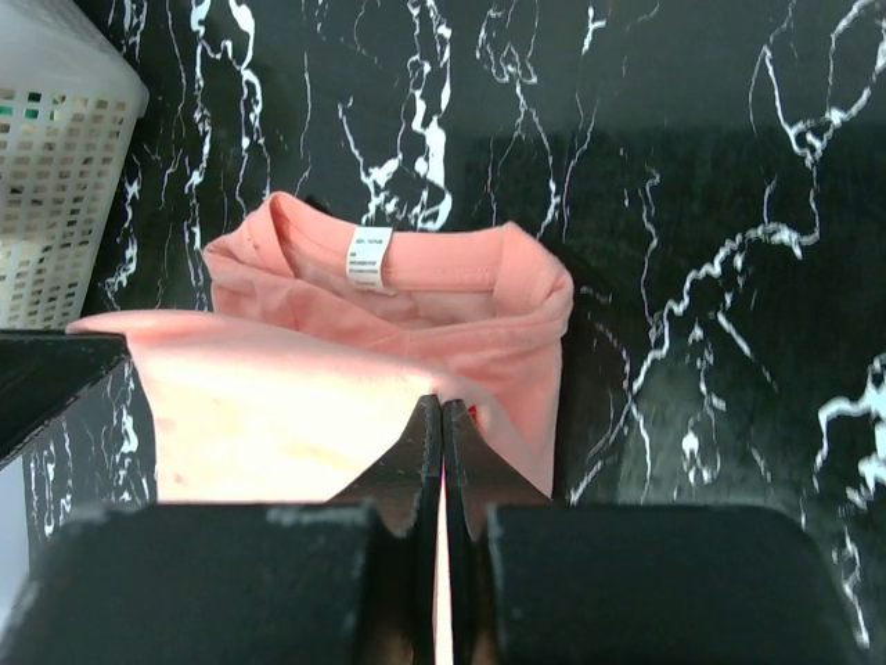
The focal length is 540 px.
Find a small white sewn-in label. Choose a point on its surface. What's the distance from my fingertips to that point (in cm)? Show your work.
Where the fingertips would meet: at (442, 409), depth ≈ 14.9 cm
Small white sewn-in label: at (370, 241), depth ≈ 26.0 cm
Ahead = object depth - fingertip depth = 26.0 - 14.9 = 11.1 cm
Right of the fingertips ≈ -3.6 cm
Down from the fingertips ≈ -6.6 cm
Distance = √(ahead² + right² + down²) = √(11.1² + (-3.6)² + (-6.6)²) = 13.4 cm
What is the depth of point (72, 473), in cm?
52.8
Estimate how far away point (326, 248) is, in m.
0.277
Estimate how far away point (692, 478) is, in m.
0.206
